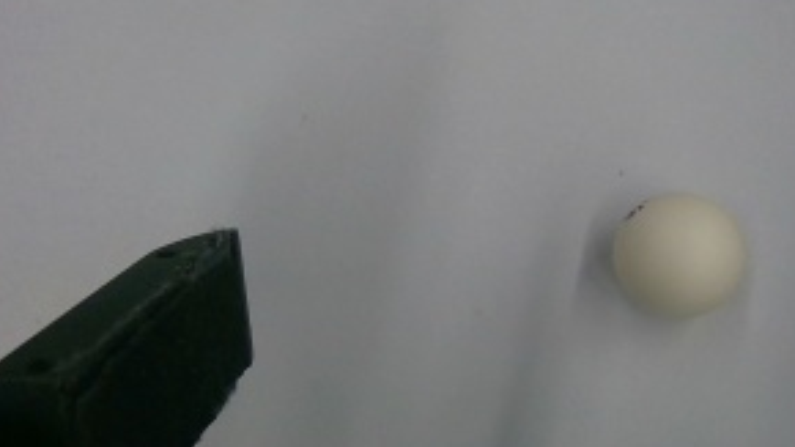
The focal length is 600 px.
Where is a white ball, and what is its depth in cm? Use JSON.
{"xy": [681, 253], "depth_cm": 17.8}
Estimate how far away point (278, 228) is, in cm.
23.4
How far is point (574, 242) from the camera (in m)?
0.220
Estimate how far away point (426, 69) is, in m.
0.246
